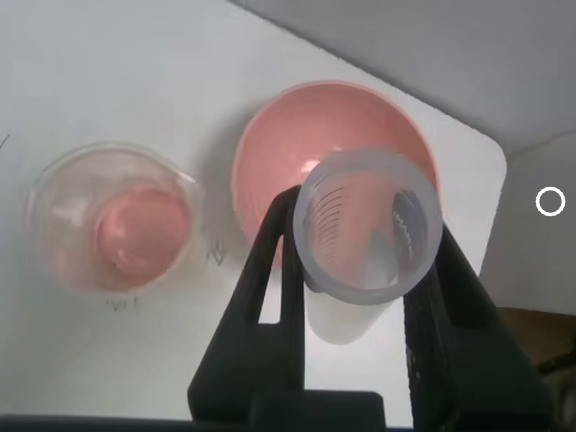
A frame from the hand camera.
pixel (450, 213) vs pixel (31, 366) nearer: Pixel (31, 366)
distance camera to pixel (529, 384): 6.3 cm
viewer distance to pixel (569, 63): 26.6 cm
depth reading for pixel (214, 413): 6.6 cm
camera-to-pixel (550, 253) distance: 53.0 cm
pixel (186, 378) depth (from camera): 29.8 cm
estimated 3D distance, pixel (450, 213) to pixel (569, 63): 15.3 cm
